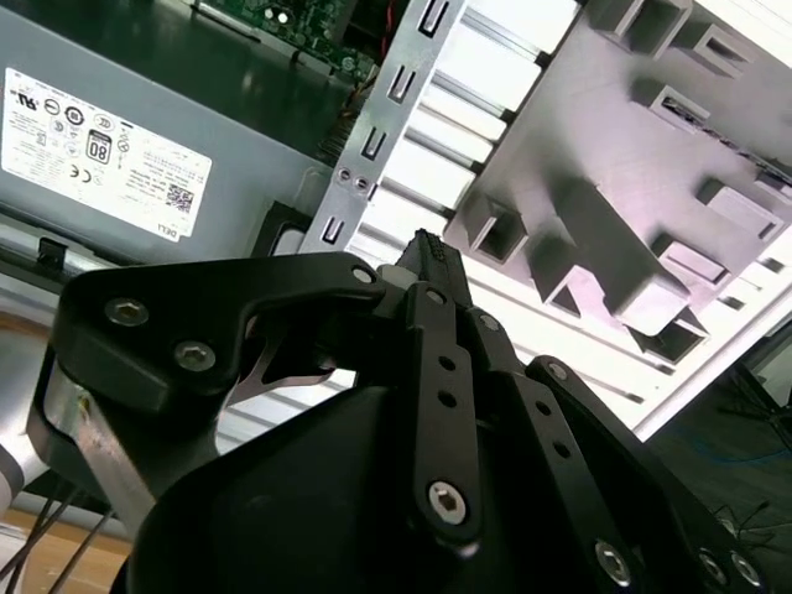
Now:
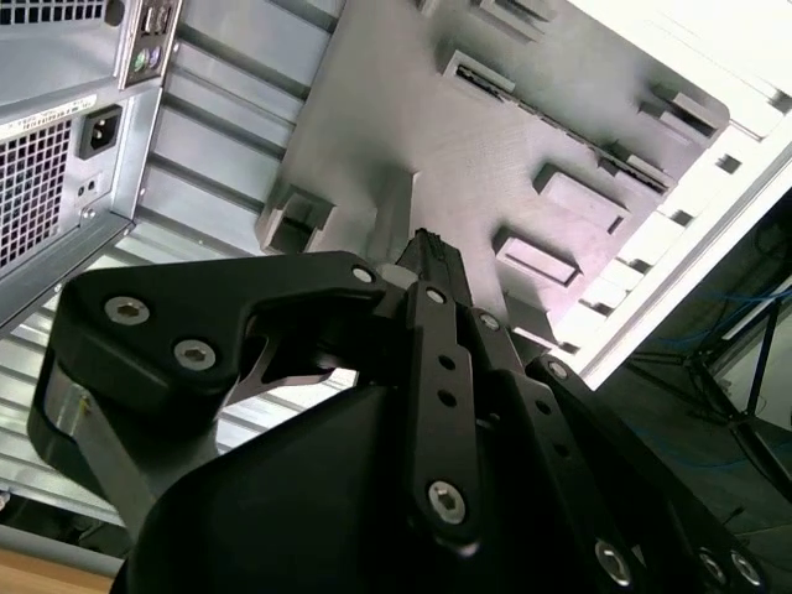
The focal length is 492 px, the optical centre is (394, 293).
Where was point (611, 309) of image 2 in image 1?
[743, 304]
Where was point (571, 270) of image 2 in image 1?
[720, 269]
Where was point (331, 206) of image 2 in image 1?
[518, 214]
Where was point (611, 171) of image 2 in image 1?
[775, 185]
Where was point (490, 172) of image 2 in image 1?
[661, 185]
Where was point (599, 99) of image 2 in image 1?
[767, 123]
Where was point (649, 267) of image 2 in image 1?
[782, 267]
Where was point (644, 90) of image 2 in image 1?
out of view
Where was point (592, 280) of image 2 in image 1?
[733, 278]
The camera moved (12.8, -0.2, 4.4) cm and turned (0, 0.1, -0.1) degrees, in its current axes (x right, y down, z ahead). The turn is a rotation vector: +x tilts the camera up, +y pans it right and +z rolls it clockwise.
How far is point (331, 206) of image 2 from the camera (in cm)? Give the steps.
Match in image 1: (518, 214)
Lens distortion: small
Without the rotation = (518, 214) rotated by (0, -0.1, 0.1) degrees = (517, 214)
Parallax in x = 517 - 331 = 186 px
Pixels from centre = 517 - 394 = 123 px
Depth = (focal length * move right - pixels from centre * move ahead) / parallax = (492 * 12.8 - 123 * 4.4) / 186 = (6297.6 - 541.2) / 186 = 5756.4 / 186 = 30.9 cm
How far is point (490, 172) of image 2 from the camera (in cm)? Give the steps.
Match in image 1: (661, 185)
Lens distortion: small
Without the rotation = (661, 185) rotated by (0, -0.1, 0.1) degrees = (660, 186)
Parallax in x = 660 - 490 = 170 px
Pixels from centre = 660 - 394 = 266 px
Depth = (focal length * move right - pixels from centre * move ahead) / parallax = (492 * 12.8 - 266 * 4.4) / 170 = (6297.6 - 1170.4) / 170 = 5127.2 / 170 = 30.2 cm
